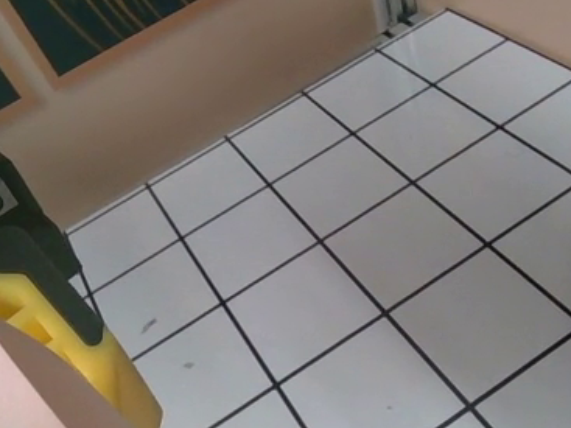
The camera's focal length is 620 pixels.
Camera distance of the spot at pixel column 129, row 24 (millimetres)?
661
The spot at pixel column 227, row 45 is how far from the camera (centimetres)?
72.4
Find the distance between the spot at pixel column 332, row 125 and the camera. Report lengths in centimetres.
64.9
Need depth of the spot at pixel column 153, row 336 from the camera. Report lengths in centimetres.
51.9
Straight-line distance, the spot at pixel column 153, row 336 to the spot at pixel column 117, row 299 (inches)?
2.6
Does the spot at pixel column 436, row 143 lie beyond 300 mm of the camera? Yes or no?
yes
